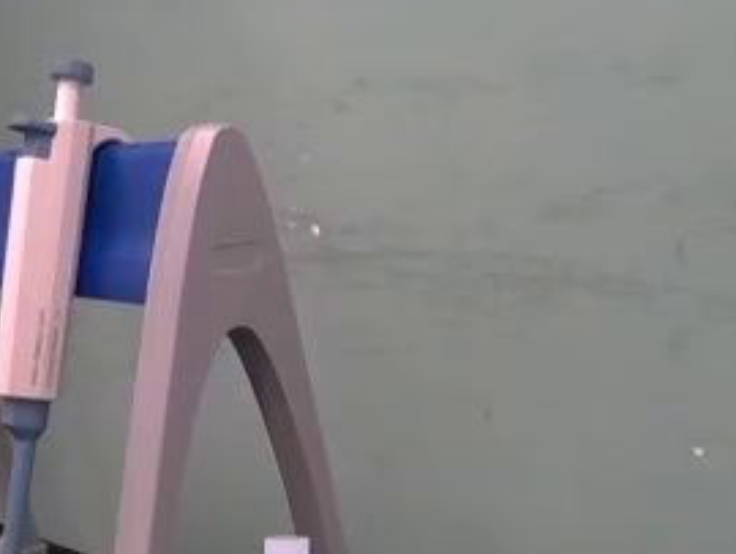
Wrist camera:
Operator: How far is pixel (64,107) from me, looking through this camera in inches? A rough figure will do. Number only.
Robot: 18
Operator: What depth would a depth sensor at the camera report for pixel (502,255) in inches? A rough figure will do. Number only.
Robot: 31
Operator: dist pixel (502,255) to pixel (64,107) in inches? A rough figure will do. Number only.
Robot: 16
